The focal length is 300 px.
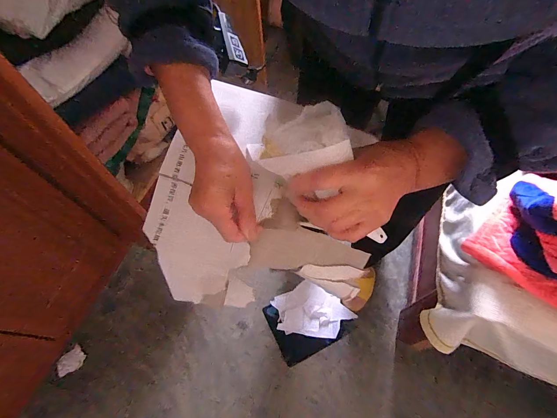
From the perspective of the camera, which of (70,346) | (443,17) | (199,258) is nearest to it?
(443,17)

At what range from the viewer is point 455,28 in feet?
0.664

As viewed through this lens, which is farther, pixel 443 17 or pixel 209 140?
pixel 209 140

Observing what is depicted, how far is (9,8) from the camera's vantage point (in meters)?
0.656

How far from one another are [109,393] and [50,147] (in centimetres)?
72.3

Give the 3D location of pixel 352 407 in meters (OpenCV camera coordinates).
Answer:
(0.208, 0.563, 0.840)

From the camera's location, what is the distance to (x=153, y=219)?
1.249 ft

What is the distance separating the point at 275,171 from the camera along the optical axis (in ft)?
0.954

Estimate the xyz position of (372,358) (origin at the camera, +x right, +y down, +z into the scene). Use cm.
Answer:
(28.3, 45.0, 89.5)

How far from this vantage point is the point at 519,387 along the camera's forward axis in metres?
0.833

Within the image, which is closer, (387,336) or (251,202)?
(251,202)

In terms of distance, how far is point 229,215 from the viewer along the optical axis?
11.83 inches

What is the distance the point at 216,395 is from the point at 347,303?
0.477 meters

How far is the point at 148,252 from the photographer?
111.1 cm

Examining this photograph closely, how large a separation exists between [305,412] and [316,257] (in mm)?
648

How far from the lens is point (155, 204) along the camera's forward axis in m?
0.384

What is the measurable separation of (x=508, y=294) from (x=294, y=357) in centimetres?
67.3

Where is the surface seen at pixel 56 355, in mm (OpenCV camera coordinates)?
(-656, 433, 875)

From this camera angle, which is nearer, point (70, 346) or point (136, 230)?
point (70, 346)

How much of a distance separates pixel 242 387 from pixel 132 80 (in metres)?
0.978

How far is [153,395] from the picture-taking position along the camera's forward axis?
89.9 centimetres

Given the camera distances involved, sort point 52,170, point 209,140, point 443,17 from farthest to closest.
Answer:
point 52,170 → point 209,140 → point 443,17

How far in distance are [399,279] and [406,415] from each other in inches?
14.96
